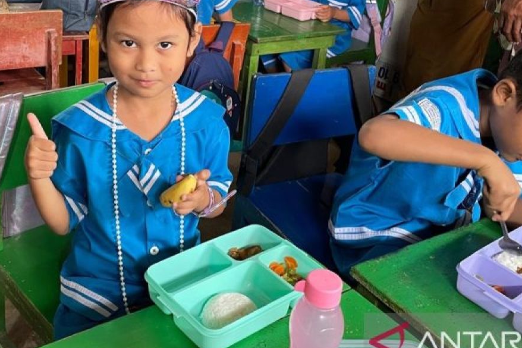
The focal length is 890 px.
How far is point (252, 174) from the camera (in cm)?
190.2
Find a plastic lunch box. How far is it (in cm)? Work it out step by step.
Position in the image: (226, 276)
Opposite edges: (154, 302), (318, 263)
Size in pixels = √((318 - 154)² + (302 - 263)²) = 169 px
True size ≈ 22.9 cm
Depth = focal length × true size / size in pixels = 890 × 22.9 / 169 = 120.6 cm
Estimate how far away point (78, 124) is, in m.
1.358
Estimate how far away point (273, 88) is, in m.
1.820
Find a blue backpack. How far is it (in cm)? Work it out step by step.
Position in the image: (215, 75)
Opposite edges: (202, 38), (230, 134)
Size in pixels = √((230 - 202)² + (134 - 38)²) = 100 px
True size ≈ 26.8 cm
Depth = focal length × true size / size in pixels = 890 × 26.8 / 100 = 238.5 cm
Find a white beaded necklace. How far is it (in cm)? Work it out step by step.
Position in the image: (116, 184)
Opposite edges: (118, 84), (126, 313)
Size in pixels = √((126 - 118)² + (313 - 84)²) = 229 px
True size ≈ 35.3 cm
Depth = focal length × true size / size in pixels = 890 × 35.3 / 229 = 137.2 cm
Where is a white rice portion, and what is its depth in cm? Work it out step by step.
Position in the image: (226, 310)
Opposite edges: (201, 318), (251, 300)
Size in pixels = √((251 - 201)² + (318 - 300)²) = 53 px
True size ≈ 7.0 cm
Depth = focal length × true size / size in pixels = 890 × 7.0 / 53 = 117.5 cm
